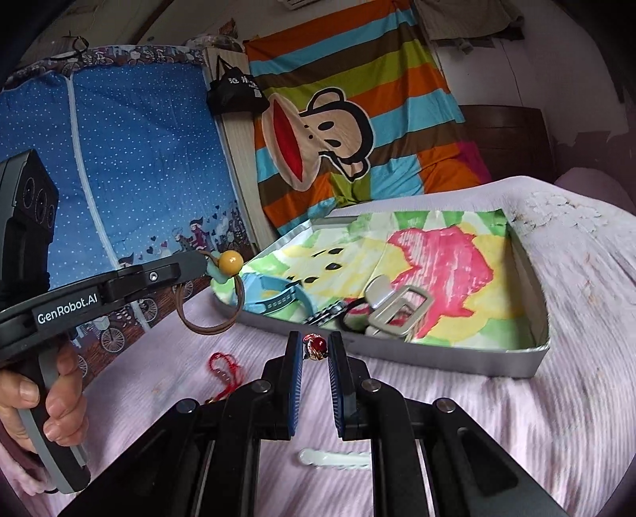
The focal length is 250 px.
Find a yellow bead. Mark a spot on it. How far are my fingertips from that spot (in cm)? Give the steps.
Where the fingertips would meet: pixel (316, 344), depth ~ 12.9 cm
Yellow bead: pixel (230, 261), depth ~ 16.7 cm
Ahead = object depth - fingertip depth = 16.7 - 12.9 = 3.8 cm
Right of the fingertips ~ -6.1 cm
Down from the fingertips ~ -4.8 cm
Straight-line distance = sqrt(ahead**2 + right**2 + down**2) = sqrt(3.8**2 + (-6.1)**2 + (-4.8)**2) = 8.6 cm
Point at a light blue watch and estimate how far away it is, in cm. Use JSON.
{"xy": [254, 282], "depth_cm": 28.1}
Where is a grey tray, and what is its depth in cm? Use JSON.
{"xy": [495, 363], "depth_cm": 12.6}
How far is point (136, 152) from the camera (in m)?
0.667
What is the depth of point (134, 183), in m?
0.693
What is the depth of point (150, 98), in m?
0.657
